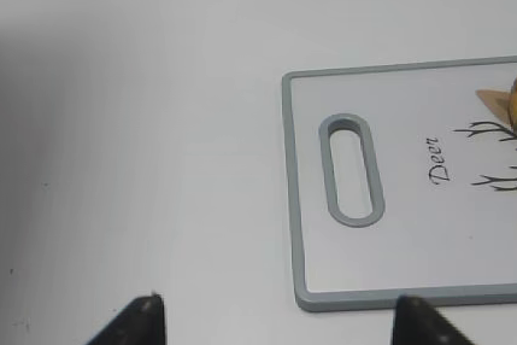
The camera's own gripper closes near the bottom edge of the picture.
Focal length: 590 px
Prompt: how far is the cutting board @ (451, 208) in front of gripper along the direction its pointing
Answer in inches. Leave out the unit.
Response: 11.1

Prompt: how far is the grey handle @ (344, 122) in front of gripper along the direction its pointing
Answer in inches. Leave out the unit.
Response: 14.3

Prompt: How far to the left or right of where the gripper is pointing is the grey handle (inches)?
Response: right by 2.3

